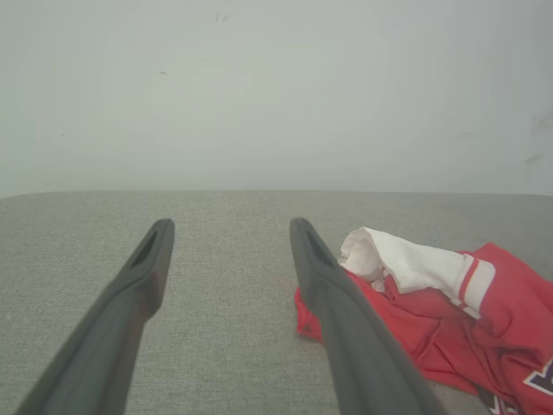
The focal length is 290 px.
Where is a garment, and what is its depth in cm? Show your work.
Position in the image: (467, 318)
Edge pixels: (450, 387), (531, 269)
Apparent size = sqrt((531 - 450)^2 + (387 - 269)^2) = 143 px
Physical size ≈ 10.3 cm
Distance from the camera = focal length * physical size / apparent size = 290 * 10.3 / 143 = 20.9 cm
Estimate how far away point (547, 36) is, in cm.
53.4
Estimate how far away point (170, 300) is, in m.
0.260
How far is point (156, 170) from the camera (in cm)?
62.0
